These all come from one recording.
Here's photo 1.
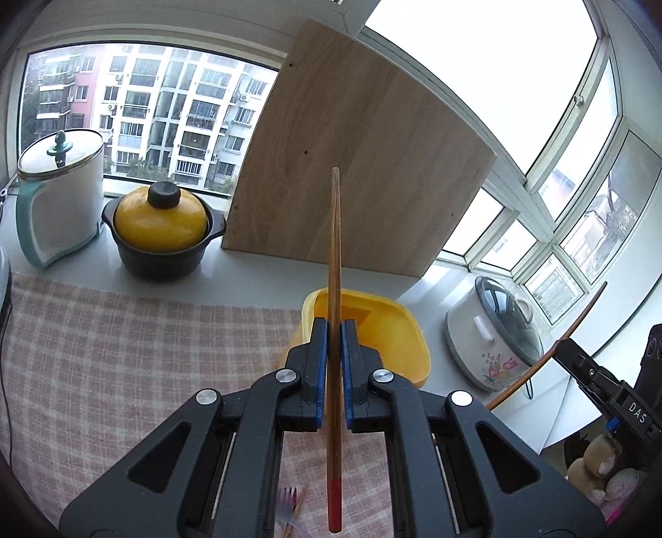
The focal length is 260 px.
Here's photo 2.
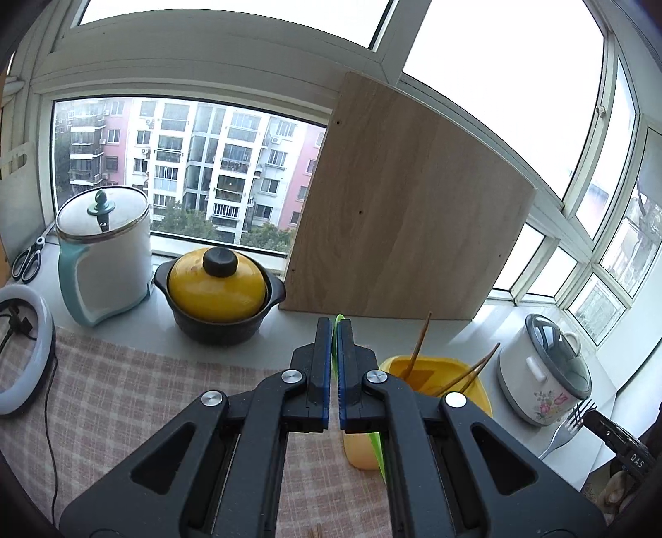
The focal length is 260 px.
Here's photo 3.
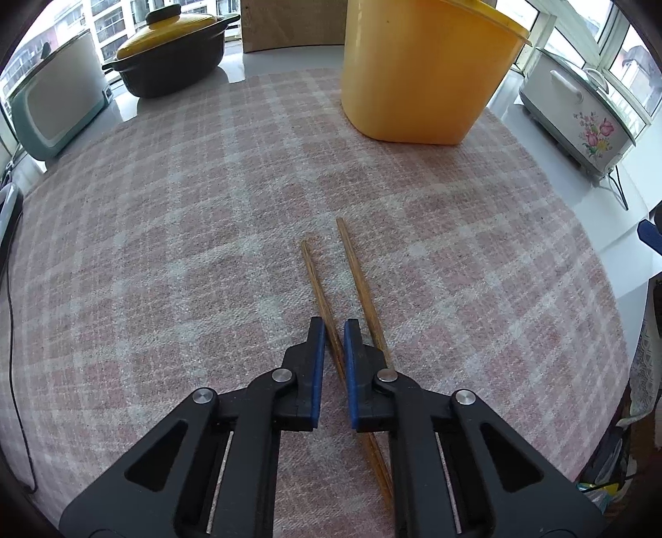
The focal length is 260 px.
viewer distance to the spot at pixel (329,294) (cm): 13
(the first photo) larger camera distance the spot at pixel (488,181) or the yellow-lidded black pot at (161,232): spot at pixel (488,181)
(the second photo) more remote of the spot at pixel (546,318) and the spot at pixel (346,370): spot at pixel (546,318)
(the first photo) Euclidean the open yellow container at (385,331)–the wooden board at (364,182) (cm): 27
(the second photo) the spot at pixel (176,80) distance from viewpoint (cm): 24
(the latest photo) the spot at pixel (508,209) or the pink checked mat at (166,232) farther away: spot at pixel (508,209)
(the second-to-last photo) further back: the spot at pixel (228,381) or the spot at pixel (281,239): spot at pixel (281,239)
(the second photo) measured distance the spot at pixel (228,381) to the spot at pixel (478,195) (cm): 54
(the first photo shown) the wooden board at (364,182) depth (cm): 44
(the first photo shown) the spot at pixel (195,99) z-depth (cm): 34
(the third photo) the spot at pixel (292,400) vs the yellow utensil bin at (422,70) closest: spot at pixel (292,400)
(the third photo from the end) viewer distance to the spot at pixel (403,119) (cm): 38
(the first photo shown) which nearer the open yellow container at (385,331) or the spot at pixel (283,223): open yellow container at (385,331)
